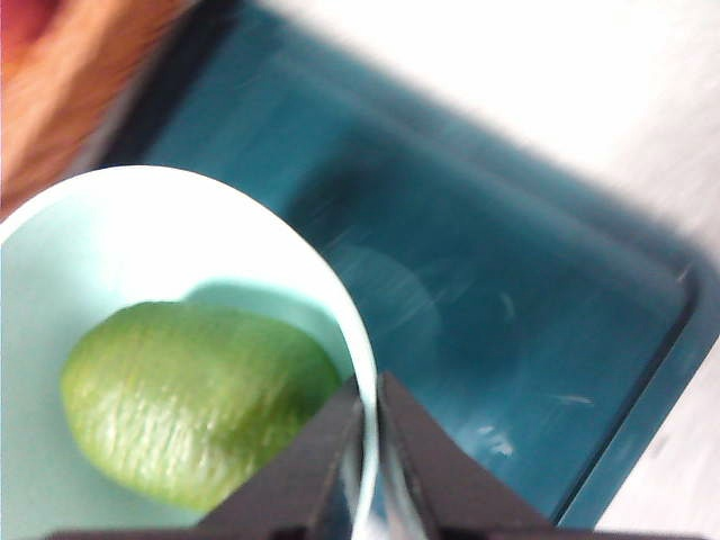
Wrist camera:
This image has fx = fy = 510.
### how far between the green avocado at (192, 398) and the tray at (473, 326)
Tell me briefly.
They're about 12.8 cm apart.

### Tell me how far into the scene the spot at pixel (282, 196) sits, measured from the camera. Tell me briefly.
I'd estimate 23.2 cm.

### Give the depth of the green avocado at (192, 398) relative to the camera. Tell me briefly.
The depth is 11.6 cm.

### Which has the larger depth value, the tray at (473, 326) or the spot at pixel (321, 434)? Tell me briefly.
That would be the tray at (473, 326).

### Tell me the distance between the camera and the spot at pixel (618, 178). Tell me briefly.
20.8 cm from the camera.

### How far does the spot at pixel (569, 309) lie from the point of view of this shot? Tell me briefly.
Close to 20.5 cm.

### The spot at pixel (618, 178) from the spot at pixel (182, 129), distance? Tell me briefly.
19.6 cm

### Does the spot at pixel (98, 396) sit beyond the 20 cm mark from the camera?
no

